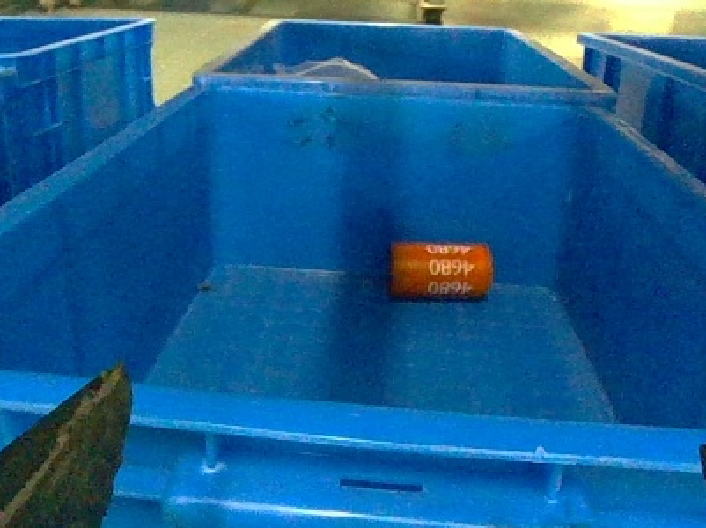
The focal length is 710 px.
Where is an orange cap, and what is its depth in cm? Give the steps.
Pixel: (441, 271)
Edges: (389, 271), (493, 271)
Size in the image = 493 - 389 = 104 px
True size ≈ 8.0 cm
Distance = focal length × true size / size in the image = 710 × 8.0 / 104 = 54.6 cm
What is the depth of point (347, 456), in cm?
17.1
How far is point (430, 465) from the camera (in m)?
0.17
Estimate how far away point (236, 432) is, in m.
0.16
